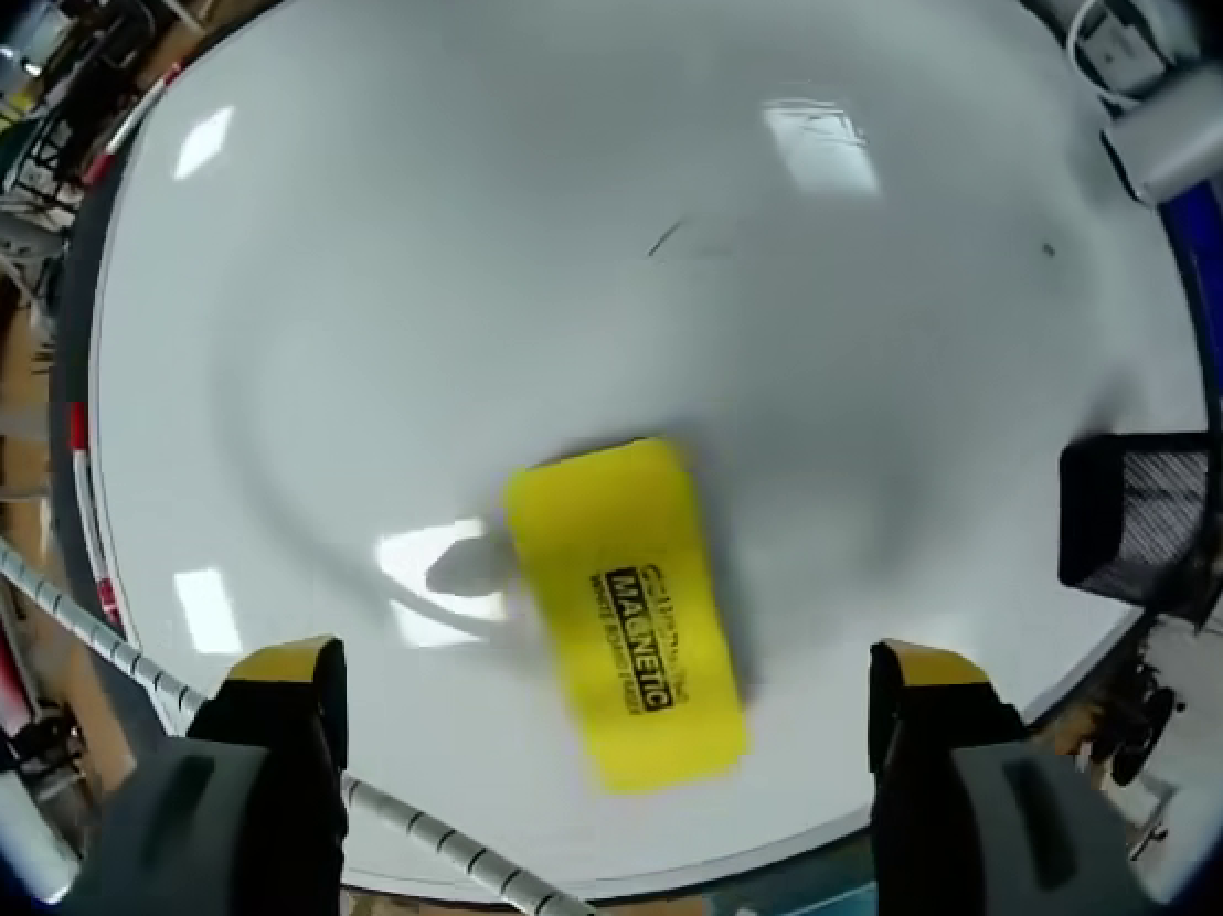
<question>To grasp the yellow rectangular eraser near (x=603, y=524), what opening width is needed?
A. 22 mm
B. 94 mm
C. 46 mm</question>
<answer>C. 46 mm</answer>
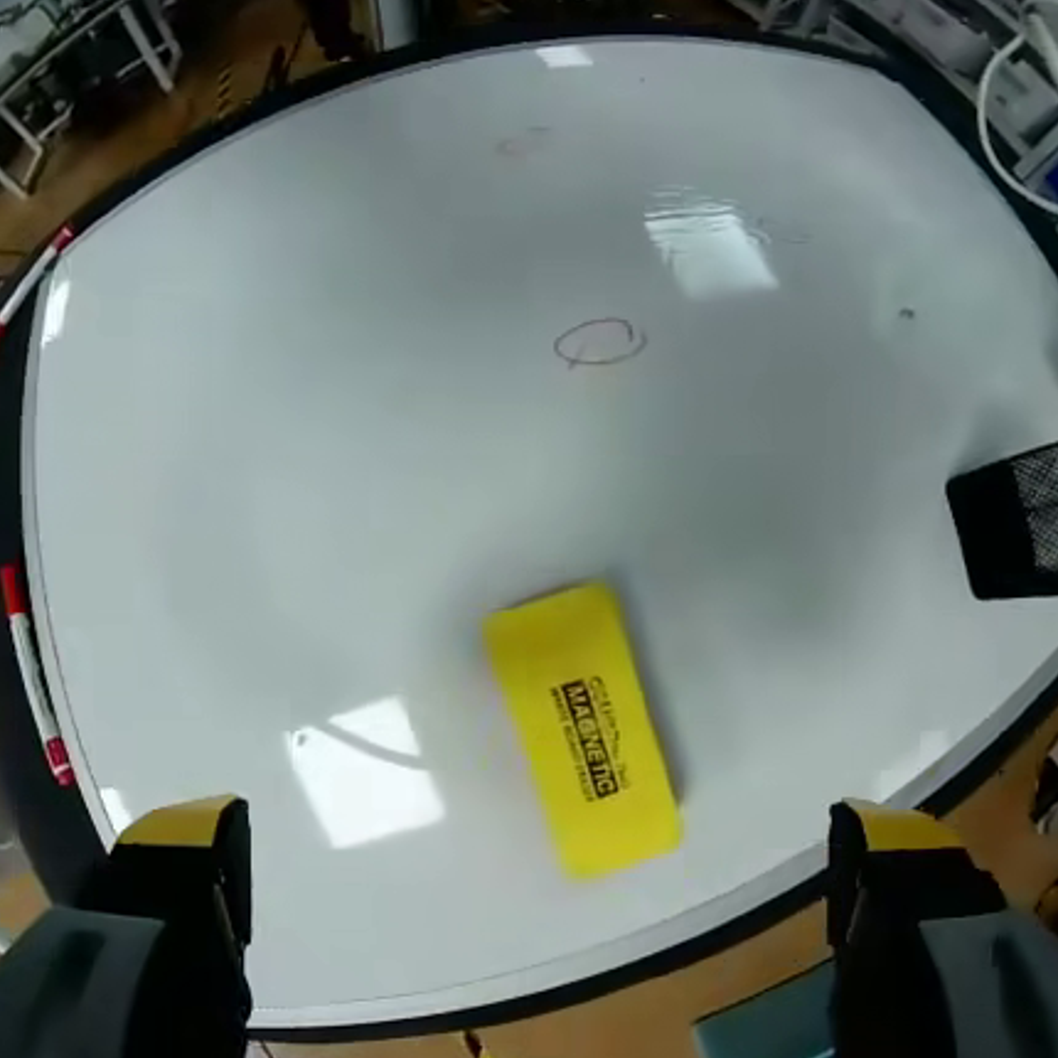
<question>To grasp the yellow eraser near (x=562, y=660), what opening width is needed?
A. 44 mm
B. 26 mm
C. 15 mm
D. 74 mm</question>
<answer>A. 44 mm</answer>
